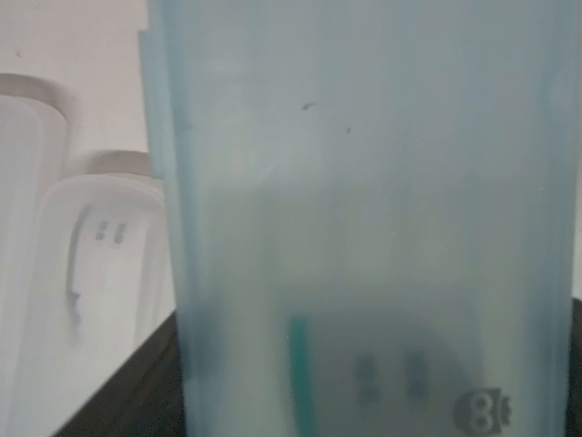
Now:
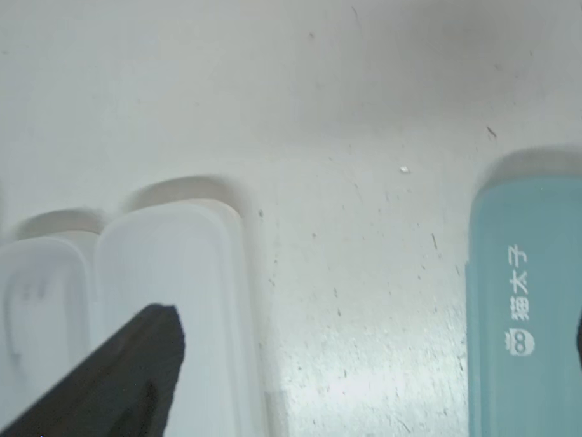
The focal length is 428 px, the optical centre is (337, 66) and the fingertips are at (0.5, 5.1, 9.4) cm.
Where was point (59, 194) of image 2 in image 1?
[150, 137]
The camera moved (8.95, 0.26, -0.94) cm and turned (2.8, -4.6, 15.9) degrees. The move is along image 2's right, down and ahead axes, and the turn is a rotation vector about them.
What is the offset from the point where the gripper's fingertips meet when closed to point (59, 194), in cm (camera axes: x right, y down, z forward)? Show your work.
Match in image 1: (150, 137)
Lens distortion: small
With the camera's turn undone = (150, 137) rotated by (-2.8, 4.6, -15.9) degrees = (216, 199)
Parallax in x = 216 - 59 = 157 px
Pixels from centre = 216 - 337 = -121 px
Depth = (focal length * move right - pixels from centre * move ahead) / parallax = (428 * 8.95 - (-121) * (-0.94)) / 157 = (3830.6 - 113.74) / 157 = 3716.86 / 157 = 23.7 cm
Right of the camera ≈ -15.5 cm
Down from the camera ≈ 6.6 cm
Offset = (right, down, depth) - fingertips = (-15.5, 6.6, 23.7) - (0.5, 5.1, 9.4) = (-16.0, 1.5, 14.3) cm
Would the fingertips close on that exact spot? no
